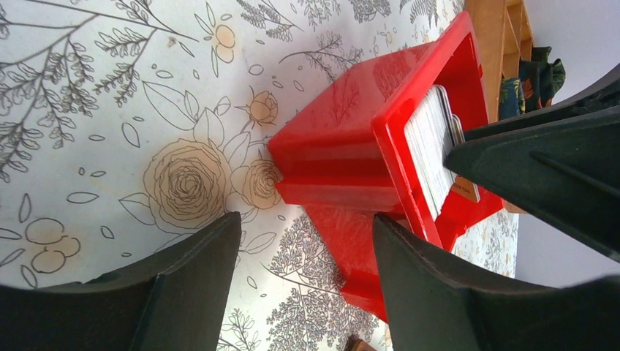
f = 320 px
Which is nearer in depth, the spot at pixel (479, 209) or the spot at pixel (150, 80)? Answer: the spot at pixel (150, 80)
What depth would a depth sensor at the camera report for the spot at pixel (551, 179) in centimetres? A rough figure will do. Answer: about 14cm
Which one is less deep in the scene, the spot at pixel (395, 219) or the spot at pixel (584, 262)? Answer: the spot at pixel (395, 219)
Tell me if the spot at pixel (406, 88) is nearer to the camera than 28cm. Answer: yes
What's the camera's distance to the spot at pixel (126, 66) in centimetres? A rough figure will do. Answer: about 12cm
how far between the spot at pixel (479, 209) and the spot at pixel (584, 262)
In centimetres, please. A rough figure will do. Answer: about 63cm
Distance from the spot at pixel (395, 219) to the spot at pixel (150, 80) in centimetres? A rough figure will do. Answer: about 11cm
